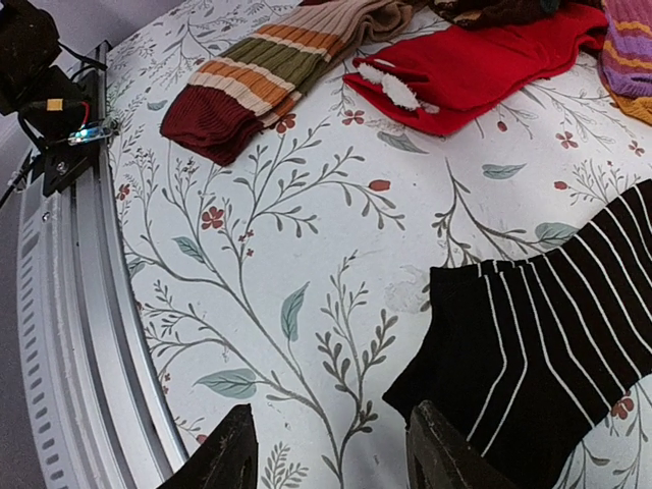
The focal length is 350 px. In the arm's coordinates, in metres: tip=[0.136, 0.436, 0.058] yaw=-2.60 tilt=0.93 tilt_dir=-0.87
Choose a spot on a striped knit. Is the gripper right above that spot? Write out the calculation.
Striped knit: at (537, 343)
Going straight down, the gripper lands at: (354, 415)
Error right in the image ≈ 0.079 m
Error up in the image ≈ 0.021 m
Image right, in the arm's axes = (cos(yaw), sin(yaw)) = (cos(-2.60), sin(-2.60)) = (-0.857, -0.516)
Image up, in the arm's axes = (-sin(yaw), cos(yaw)) = (0.516, -0.857)
Move = error right * image right + error up * image up = 0.079 * (-0.857, -0.516) + 0.021 * (0.516, -0.857) = (-0.057, -0.059) m
Goal = tip + move = (0.136, 0.436) + (-0.057, -0.059) = (0.079, 0.377) m
Length of the move = sqrt((-0.057)^2 + (-0.059)^2) = 0.082 m
Lined up (within 0.02 m)? 0.082 >= 0.02, so no
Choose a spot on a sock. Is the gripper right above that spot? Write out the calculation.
Sock: at (440, 97)
Going straight down, the gripper lands at: (354, 415)
Error right in the image ≈ 0.060 m
Error up in the image ≈ 0.154 m
Image right, in the arm's axes = (cos(yaw), sin(yaw)) = (cos(-2.60), sin(-2.60)) = (-0.857, -0.516)
Image up, in the arm's axes = (-sin(yaw), cos(yaw)) = (0.516, -0.857)
Move = error right * image right + error up * image up = 0.060 * (-0.857, -0.516) + 0.154 * (0.516, -0.857) = (0.028, -0.163) m
Goal = tip + move = (0.136, 0.436) + (0.028, -0.163) = (0.164, 0.273) m
Length of the move = sqrt(0.028^2 + (-0.163)^2) = 0.165 m
Lined up (within 0.02 m)? 0.165 >= 0.02, so no
